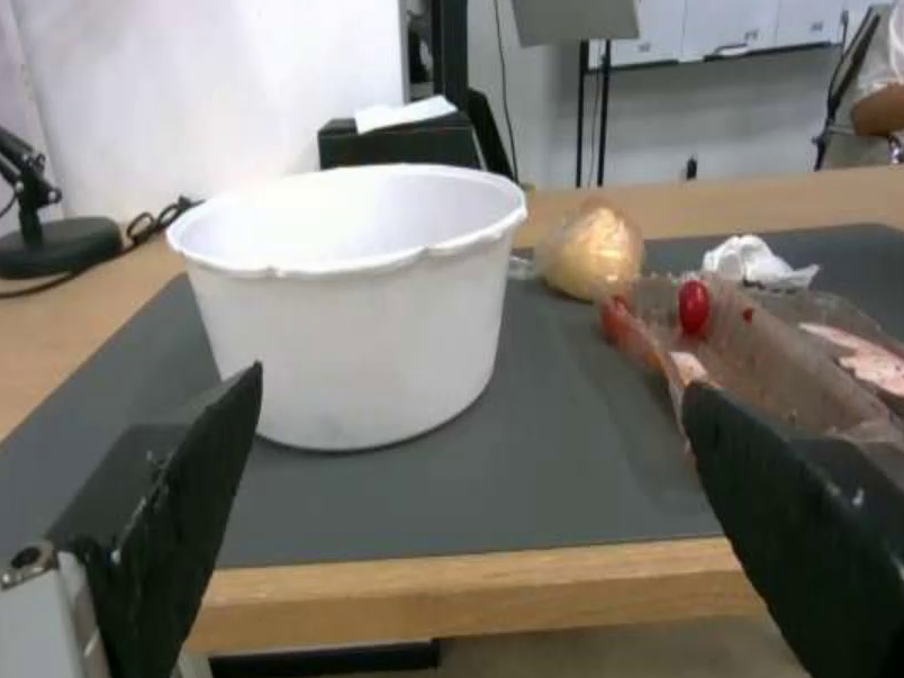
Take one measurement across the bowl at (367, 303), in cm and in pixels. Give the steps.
Real size ≈ 18.0 cm
Endpoints: (210, 341), (508, 270)
Size in the image = sqrt((508 - 210)^2 + (341 - 270)^2) = 306 px
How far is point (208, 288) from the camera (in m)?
0.29
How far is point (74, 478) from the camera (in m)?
0.32
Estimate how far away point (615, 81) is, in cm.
277.9
